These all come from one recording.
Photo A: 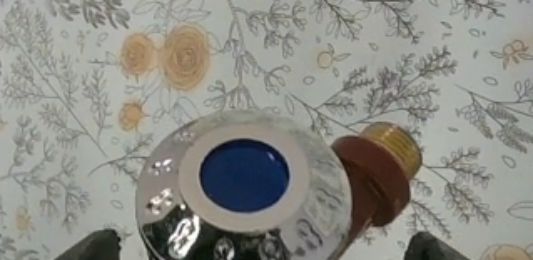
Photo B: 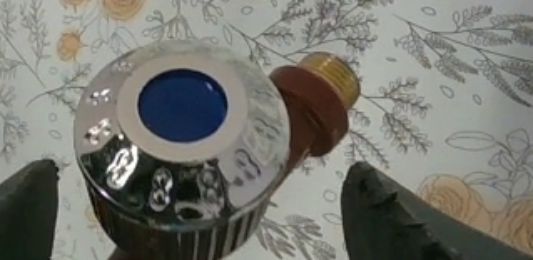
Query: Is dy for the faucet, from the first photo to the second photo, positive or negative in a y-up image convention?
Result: positive
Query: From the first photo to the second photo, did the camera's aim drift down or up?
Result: down
